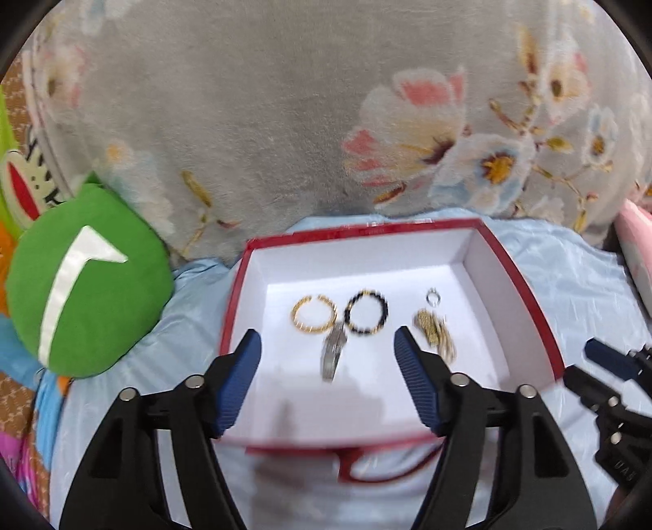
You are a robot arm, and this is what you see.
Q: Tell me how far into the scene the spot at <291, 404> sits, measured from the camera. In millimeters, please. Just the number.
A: 247
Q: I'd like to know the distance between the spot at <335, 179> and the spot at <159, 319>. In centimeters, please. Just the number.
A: 36.9
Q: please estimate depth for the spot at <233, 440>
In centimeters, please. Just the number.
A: 21.4
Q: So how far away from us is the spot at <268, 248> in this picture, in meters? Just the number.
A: 0.329
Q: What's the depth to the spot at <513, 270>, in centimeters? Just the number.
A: 23.9
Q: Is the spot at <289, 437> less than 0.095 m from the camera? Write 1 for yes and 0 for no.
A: 0
